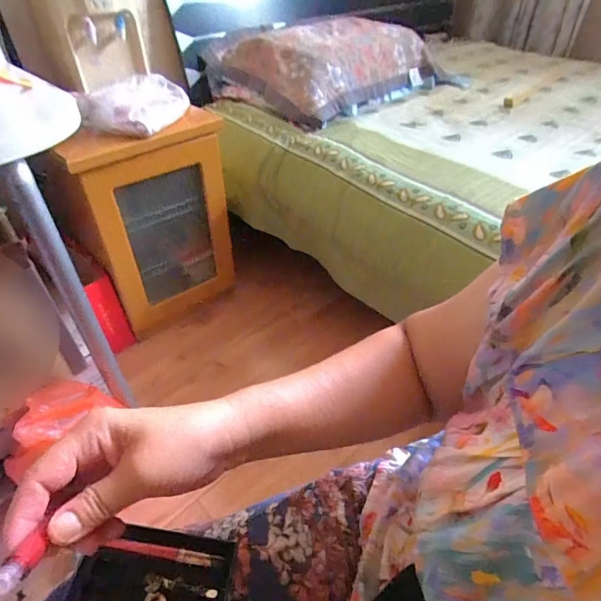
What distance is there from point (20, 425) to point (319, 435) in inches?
27.92

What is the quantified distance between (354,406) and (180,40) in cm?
138.1

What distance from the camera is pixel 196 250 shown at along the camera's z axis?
120.3 centimetres

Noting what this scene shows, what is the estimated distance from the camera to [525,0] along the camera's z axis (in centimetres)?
177.9

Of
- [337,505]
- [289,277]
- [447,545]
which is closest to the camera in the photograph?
[447,545]

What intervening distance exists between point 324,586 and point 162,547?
142mm

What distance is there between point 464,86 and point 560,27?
799mm

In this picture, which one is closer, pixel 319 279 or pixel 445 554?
pixel 445 554

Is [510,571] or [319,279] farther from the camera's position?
[319,279]

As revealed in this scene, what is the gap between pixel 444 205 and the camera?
90.5cm

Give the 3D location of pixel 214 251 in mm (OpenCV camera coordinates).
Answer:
(-253, -145, 1242)

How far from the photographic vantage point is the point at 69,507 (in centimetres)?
23.0

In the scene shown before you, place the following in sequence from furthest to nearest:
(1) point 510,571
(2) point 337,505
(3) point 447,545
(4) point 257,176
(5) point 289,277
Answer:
(5) point 289,277
(4) point 257,176
(2) point 337,505
(3) point 447,545
(1) point 510,571

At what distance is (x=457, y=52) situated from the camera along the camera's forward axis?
1676mm

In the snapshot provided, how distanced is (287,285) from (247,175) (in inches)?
13.71

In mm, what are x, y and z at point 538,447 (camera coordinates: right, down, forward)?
(130, 81, 228)

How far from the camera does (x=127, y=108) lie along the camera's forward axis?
2.979 feet

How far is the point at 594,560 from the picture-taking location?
0.196 metres

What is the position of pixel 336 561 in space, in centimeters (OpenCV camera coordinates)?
(3.2, 23.2, 36.8)

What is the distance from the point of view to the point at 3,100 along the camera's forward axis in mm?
645

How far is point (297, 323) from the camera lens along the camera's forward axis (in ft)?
4.273

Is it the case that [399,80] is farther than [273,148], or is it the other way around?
[399,80]

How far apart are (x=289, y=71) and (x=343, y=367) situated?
1098 mm
